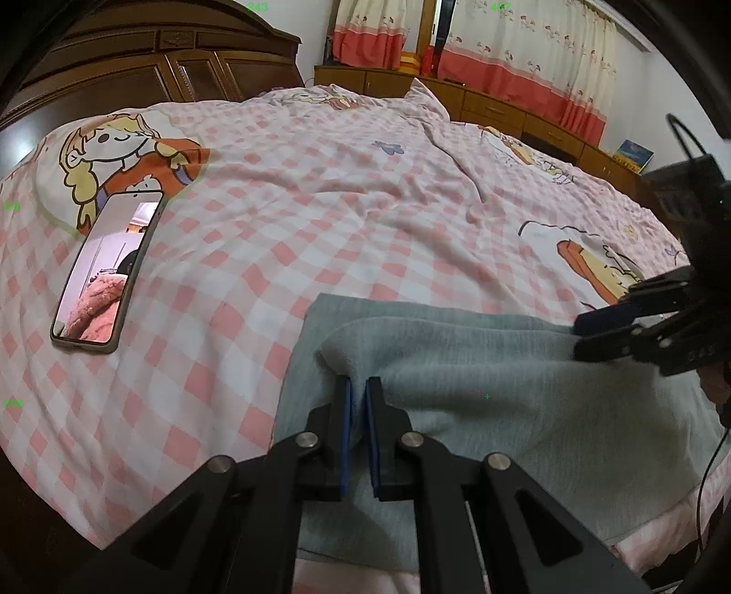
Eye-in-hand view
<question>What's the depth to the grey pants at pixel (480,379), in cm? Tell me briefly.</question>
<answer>12.6cm.</answer>
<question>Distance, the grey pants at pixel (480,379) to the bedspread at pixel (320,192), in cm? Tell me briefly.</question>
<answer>24.8cm</answer>
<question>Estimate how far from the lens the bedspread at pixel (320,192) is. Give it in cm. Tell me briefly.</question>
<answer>Looks like 28.4cm.</answer>
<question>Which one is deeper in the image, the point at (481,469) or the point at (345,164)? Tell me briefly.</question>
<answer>The point at (345,164) lies farther out.</answer>
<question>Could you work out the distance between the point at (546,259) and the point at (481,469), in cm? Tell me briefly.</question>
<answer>Best guess: 29.4cm.</answer>
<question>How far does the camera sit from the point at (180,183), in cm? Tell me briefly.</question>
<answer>I'd say 22.7cm.</answer>
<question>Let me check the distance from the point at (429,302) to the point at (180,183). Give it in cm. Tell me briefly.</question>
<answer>Estimated: 26.6cm.</answer>
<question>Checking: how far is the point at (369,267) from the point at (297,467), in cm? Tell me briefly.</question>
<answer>It's about 14.5cm.</answer>
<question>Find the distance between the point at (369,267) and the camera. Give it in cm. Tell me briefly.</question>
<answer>It's roughly 18.9cm from the lens.</answer>
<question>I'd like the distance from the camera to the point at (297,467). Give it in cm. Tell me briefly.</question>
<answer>Close to 6.5cm.</answer>
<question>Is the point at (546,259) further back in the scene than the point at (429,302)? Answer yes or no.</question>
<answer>yes</answer>
